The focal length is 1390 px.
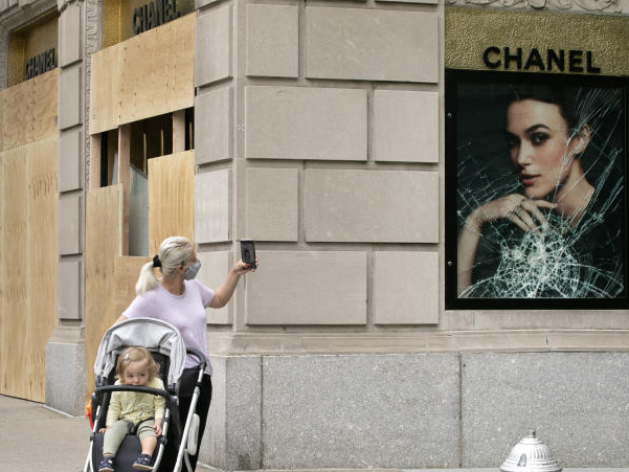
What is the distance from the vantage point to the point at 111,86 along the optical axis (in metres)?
14.6

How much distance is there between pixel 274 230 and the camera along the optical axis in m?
11.4

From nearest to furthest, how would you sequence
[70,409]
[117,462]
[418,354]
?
[117,462] < [418,354] < [70,409]

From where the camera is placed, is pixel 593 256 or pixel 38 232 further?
pixel 38 232

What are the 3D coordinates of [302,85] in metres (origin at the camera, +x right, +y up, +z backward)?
(-0.09, 1.24, -11.50)

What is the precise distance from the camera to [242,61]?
11444mm

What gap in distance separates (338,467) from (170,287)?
3956 millimetres

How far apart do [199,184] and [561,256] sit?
3.22 meters

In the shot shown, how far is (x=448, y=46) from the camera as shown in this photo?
11926 mm

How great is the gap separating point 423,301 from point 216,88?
8.23 ft

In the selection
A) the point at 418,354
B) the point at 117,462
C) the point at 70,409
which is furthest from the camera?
the point at 70,409

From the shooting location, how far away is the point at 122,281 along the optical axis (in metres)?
13.7

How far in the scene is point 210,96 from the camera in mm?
11795

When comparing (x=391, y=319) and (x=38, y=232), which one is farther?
(x=38, y=232)

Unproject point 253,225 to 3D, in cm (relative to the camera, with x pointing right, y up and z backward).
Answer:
(-49, 9, -1134)

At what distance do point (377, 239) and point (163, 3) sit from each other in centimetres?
387

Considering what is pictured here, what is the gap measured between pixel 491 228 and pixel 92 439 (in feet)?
18.5

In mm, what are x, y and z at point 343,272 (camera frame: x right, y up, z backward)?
(243, -303, -11486)

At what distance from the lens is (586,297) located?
1210cm

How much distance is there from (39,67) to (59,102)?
1975 mm

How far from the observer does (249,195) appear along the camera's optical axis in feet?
37.2

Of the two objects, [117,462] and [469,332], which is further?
[469,332]

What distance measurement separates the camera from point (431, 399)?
1148cm
